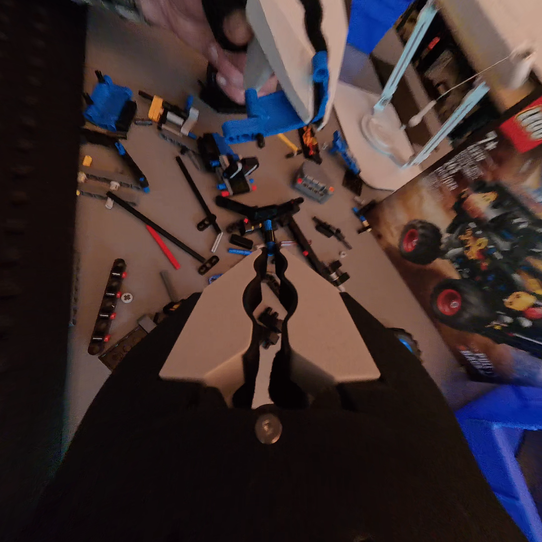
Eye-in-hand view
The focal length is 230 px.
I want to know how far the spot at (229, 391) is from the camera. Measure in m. Looks like 0.071 meters.
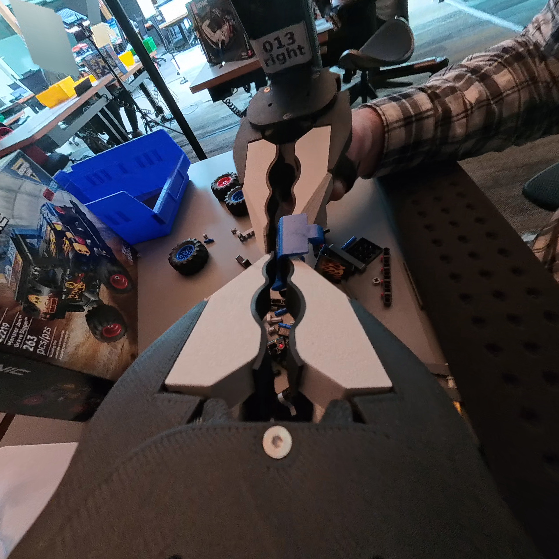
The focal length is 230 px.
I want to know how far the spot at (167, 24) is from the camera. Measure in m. Looks like 4.153 meters.
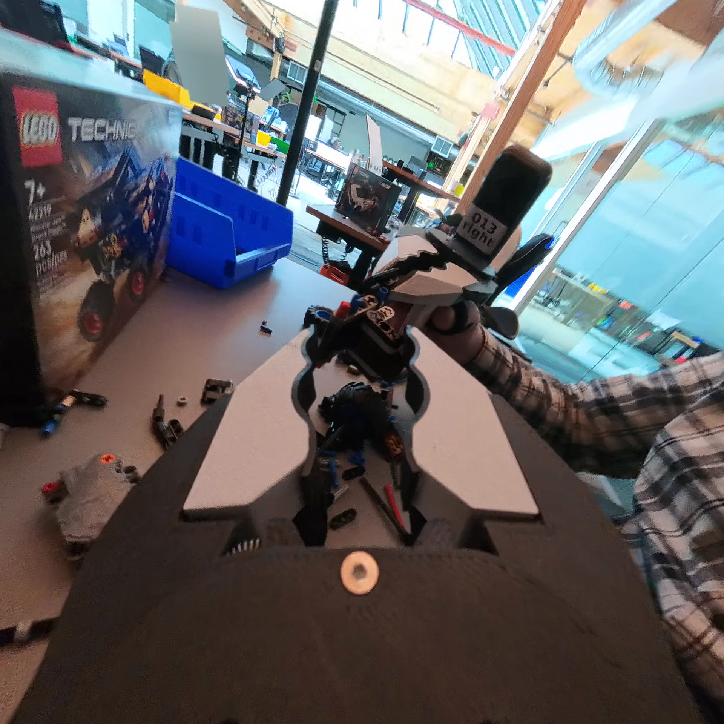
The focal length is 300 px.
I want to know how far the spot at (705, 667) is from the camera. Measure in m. Looks like 0.198 meters.
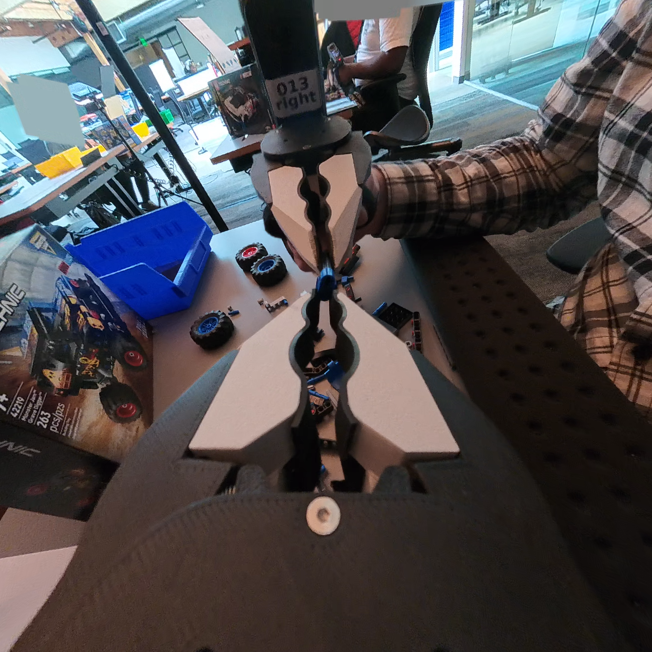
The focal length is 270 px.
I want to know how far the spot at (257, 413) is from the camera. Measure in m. Looks like 0.073 meters.
